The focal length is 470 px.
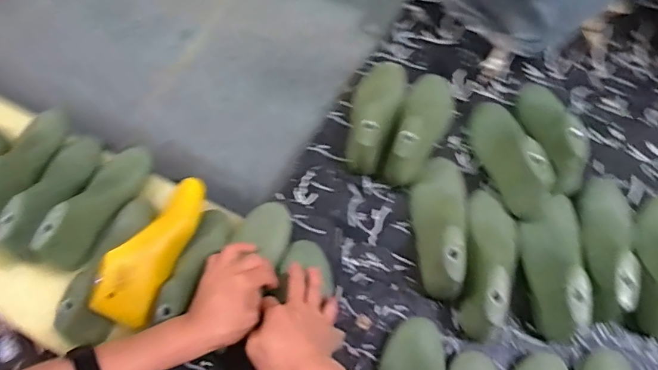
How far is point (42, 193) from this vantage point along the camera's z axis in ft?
2.090

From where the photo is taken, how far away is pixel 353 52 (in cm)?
85.5

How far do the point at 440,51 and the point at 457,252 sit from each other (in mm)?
393

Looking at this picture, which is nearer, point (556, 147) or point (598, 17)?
point (556, 147)

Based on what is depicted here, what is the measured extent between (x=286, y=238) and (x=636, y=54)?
0.661 metres

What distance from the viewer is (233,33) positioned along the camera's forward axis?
2.946ft

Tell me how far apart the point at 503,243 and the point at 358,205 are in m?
0.204

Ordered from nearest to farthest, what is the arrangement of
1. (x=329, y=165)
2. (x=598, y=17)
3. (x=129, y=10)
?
(x=329, y=165) < (x=598, y=17) < (x=129, y=10)

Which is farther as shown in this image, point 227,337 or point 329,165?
point 329,165

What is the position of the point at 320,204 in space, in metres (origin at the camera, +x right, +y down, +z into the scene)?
(-0.013, 0.029, 0.680)

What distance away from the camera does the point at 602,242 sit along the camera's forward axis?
22.71 inches

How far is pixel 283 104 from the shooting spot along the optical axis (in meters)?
0.837

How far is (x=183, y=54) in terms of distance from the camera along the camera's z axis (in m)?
0.880

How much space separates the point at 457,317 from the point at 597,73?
18.78 inches

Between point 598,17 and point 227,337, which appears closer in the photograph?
point 227,337

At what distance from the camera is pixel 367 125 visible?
0.645m

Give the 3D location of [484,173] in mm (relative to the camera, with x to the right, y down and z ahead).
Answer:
(234, -18, 703)

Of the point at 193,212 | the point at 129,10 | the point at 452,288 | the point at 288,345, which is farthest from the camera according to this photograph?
the point at 129,10

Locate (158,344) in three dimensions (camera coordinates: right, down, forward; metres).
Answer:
(-0.170, 0.158, 0.464)

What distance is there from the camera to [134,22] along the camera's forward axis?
2.908ft

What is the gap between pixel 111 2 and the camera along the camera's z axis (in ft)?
2.976

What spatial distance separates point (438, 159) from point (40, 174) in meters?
0.574

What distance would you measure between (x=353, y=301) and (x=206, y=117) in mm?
430
